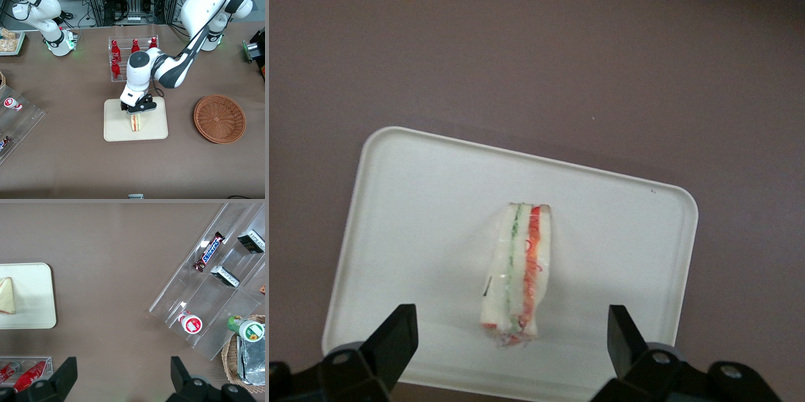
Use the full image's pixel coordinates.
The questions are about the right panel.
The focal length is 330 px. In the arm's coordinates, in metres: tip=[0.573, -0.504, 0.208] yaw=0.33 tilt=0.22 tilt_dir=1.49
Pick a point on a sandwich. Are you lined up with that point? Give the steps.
Sandwich: at (516, 271)
Going straight down, the gripper lands at: (511, 264)
Error right in the image ≈ 0.004 m
Error up in the image ≈ -0.007 m
Image right, in the arm's axes = (cos(yaw), sin(yaw)) = (cos(0.33), sin(0.33)) = (0.946, 0.324)
Image up, in the arm's axes = (-sin(yaw), cos(yaw)) = (-0.324, 0.946)
Move = error right · image right + error up · image up = 0.004 · (0.946, 0.324) + (-0.007) · (-0.324, 0.946) = (0.006, -0.005) m
Target = tip + move = (0.573, -0.504) + (0.006, -0.005) = (0.579, -0.509) m
Distance to move = √(0.006² + (-0.005)²) = 0.008 m
Lined up (within 0.02 m)? 0.008 < 0.02, so yes
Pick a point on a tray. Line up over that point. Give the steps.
Tray: at (402, 219)
Going straight down, the gripper lands at: (511, 264)
Error right in the image ≈ -0.118 m
Error up in the image ≈ 0.047 m
Image right, in the arm's axes = (cos(yaw), sin(yaw)) = (cos(0.33), sin(0.33)) = (0.946, 0.324)
Image up, in the arm's axes = (-sin(yaw), cos(yaw)) = (-0.324, 0.946)
Move = error right · image right + error up · image up = -0.118 · (0.946, 0.324) + 0.047 · (-0.324, 0.946) = (-0.127, 0.006) m
Target = tip + move = (0.573, -0.504) + (-0.127, 0.006) = (0.446, -0.498) m
Distance to move = √((-0.127)² + 0.006²) = 0.127 m
Lined up before moving (within 0.02 m)? 0.127 ≥ 0.02, so no
